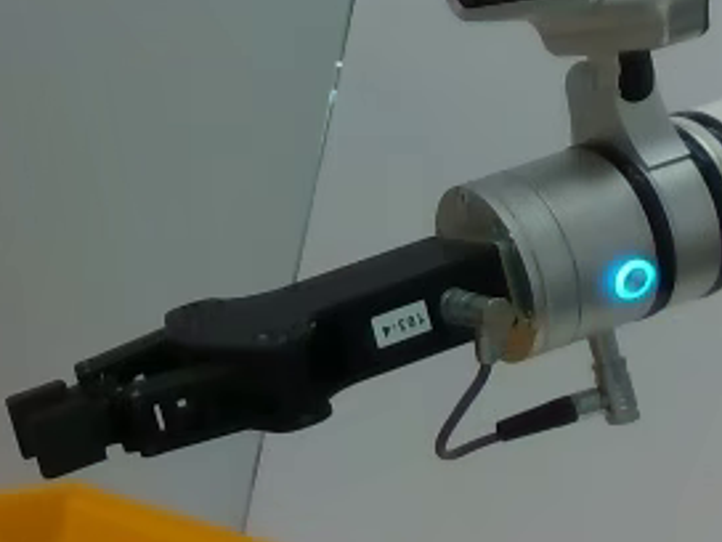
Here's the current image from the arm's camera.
I want to know how far pixel 3,166 is from the camera. [centimeters]
That's 70.3 cm.
depth from camera for pixel 314,89
[centimeters]
Around 97.8 cm.
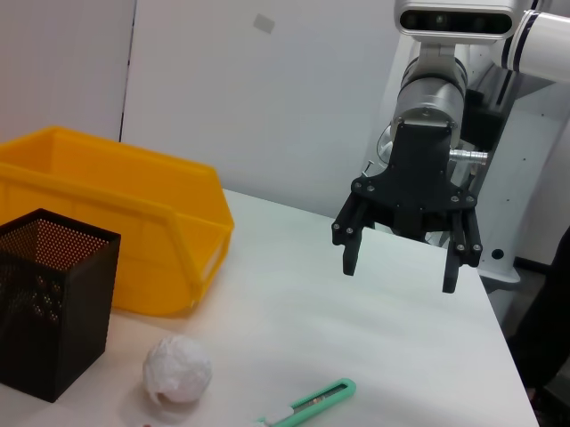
I want to know how far pixel 243,22 is from the camera. [centimeters]
That's 83.0 cm.
depth from camera for pixel 380,23
[centimeters]
Around 81.2 cm.
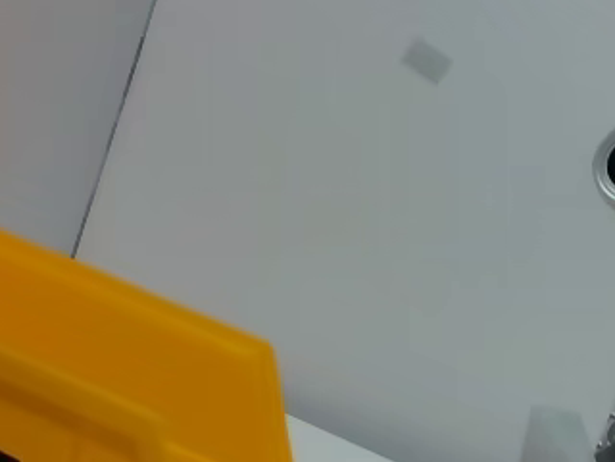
I want to know how far pixel 239,158 is from the camera. [centimeters]
That's 84.6 cm.
depth from camera for pixel 471,195
[centimeters]
Around 81.3 cm.
